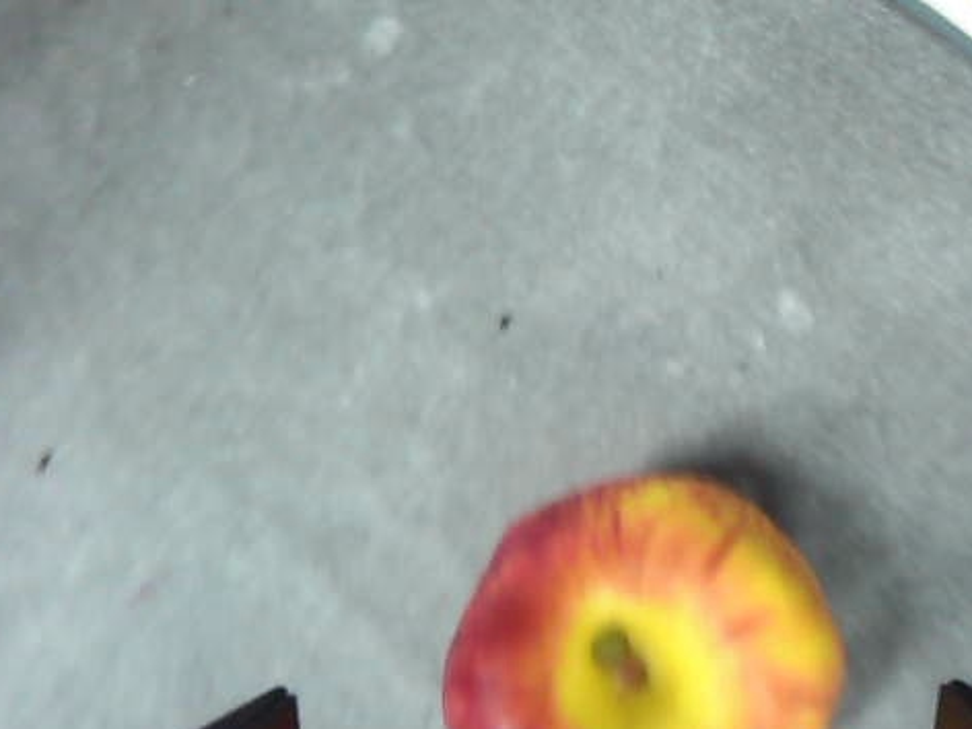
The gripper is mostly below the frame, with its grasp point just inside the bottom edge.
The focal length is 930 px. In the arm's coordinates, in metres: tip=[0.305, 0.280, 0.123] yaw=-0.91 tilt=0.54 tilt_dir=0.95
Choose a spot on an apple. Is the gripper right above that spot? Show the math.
Apple: pixel (643, 668)
Where the gripper would land: (653, 697)
Offset right in the image ≈ -0.002 m
Offset up in the image ≈ 0.004 m
Image right, in the arm's axes = (cos(yaw), sin(yaw)) = (cos(-0.91), sin(-0.91)) = (0.614, -0.790)
Image up, in the arm's axes = (-sin(yaw), cos(yaw)) = (0.790, 0.614)
Move = offset right * image right + offset up * image up = -0.002 * (0.614, -0.790) + 0.004 * (0.790, 0.614) = (0.002, 0.004) m
New position = tip + move = (0.305, 0.280) + (0.002, 0.004) = (0.307, 0.284) m
Distance to move = sqrt(0.002^2 + 0.004^2) = 0.004 m
Lined up (within 0.02 m)? 0.004 < 0.02, so yes
